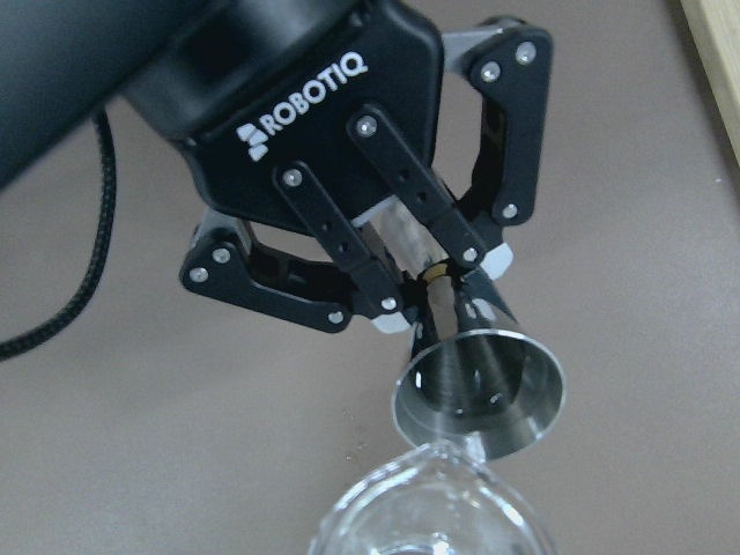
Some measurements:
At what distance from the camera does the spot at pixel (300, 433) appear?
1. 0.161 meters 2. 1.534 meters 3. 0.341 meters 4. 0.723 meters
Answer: 3
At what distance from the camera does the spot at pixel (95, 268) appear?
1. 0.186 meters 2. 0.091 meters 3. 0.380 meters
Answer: 1
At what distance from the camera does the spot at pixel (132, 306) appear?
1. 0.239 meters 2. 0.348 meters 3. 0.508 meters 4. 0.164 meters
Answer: 2
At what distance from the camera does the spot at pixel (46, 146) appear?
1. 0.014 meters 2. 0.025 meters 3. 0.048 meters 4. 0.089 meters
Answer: 4
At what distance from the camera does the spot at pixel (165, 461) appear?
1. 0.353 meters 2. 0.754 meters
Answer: 1
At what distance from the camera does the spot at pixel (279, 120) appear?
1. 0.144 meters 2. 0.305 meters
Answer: 1
